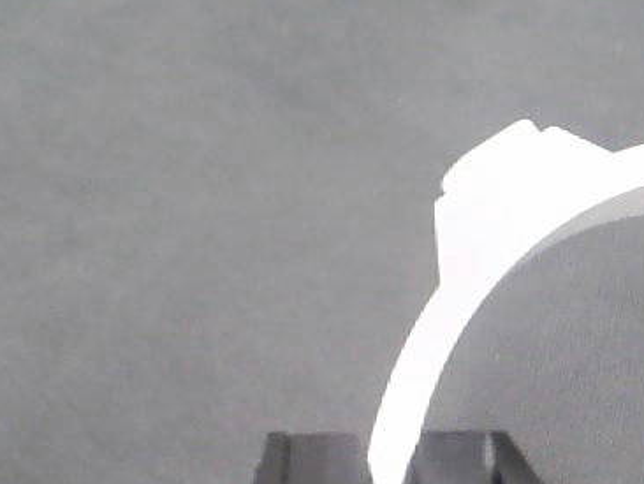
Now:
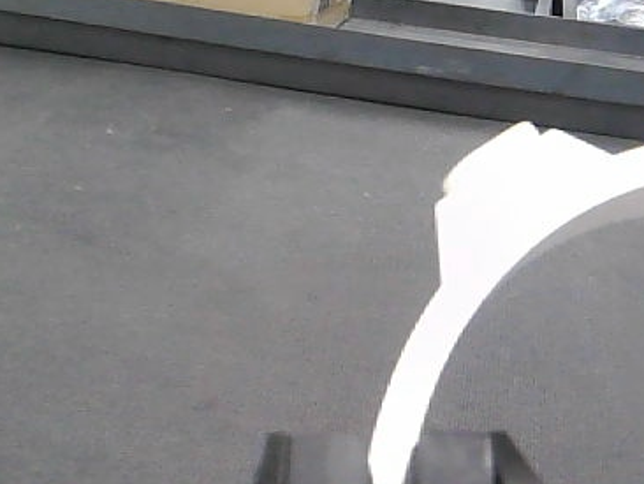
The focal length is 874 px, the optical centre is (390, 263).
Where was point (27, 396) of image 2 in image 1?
[232, 300]
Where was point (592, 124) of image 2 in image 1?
out of view
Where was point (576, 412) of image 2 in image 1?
out of view
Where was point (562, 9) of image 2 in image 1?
out of view
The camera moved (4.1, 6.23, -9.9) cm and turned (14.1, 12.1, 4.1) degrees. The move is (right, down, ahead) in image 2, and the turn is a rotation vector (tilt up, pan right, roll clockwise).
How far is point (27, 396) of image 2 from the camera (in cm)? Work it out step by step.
Same point in image 1: (232, 300)
Lens distortion: small
Corrected for the turn = (232, 300) rotated by (-14.1, -12.1, -4.1) degrees = (29, 553)
Parallax in y = 553 − 396 = 157 px
Pixels from centre = 553 − 263 = 290 px
Depth = (focal length × move down − pixels from centre × move ahead) ÷ parallax = (874 × 6.23 − 290 × (-9.9)) ÷ 157 = (5445.02 − (-2871)) ÷ 157 = 8316.02 ÷ 157 = 53.0 cm
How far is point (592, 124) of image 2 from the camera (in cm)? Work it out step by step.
Same point in image 1: out of view, so can't triangulate
Estimated depth ≈ 96.2 cm
